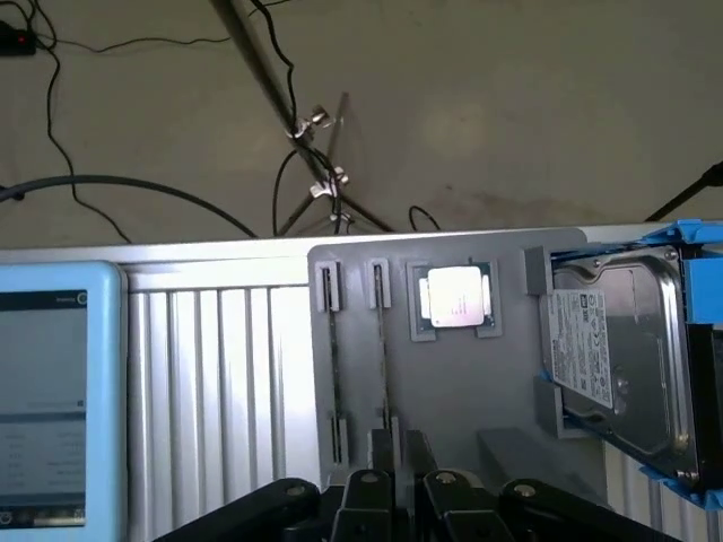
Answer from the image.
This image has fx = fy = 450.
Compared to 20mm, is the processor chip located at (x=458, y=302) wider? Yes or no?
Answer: yes
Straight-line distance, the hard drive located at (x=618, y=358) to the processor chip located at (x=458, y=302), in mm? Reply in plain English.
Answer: roughly 115mm
